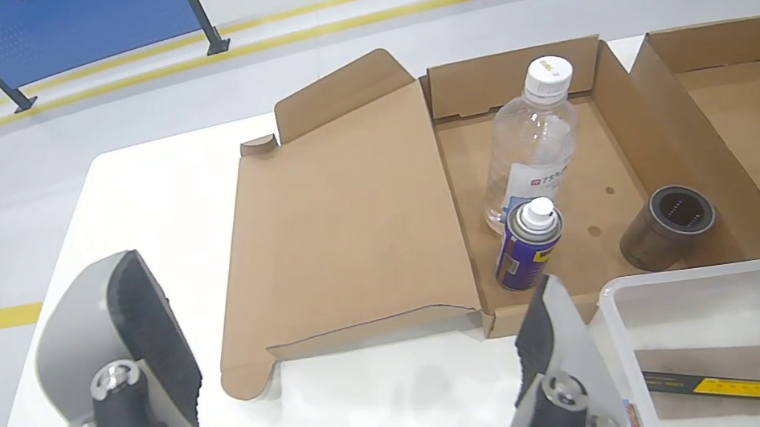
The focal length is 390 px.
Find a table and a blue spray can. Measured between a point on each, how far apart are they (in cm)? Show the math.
Table: pixel (357, 393), depth ~ 36.7 cm
Blue spray can: pixel (528, 245), depth ~ 31.0 cm
Difference across the image ~ 19.6 cm
Depth difference = 36.7 - 31.0 = 5.7 cm
Total distance = sqrt(difference across the image**2 + depth difference**2) = sqrt(19.6**2 + 5.7**2) = 20.4 cm
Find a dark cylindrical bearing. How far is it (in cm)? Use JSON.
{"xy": [668, 228], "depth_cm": 30.7}
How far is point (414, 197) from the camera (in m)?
0.392
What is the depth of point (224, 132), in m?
0.597
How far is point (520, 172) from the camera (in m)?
0.320
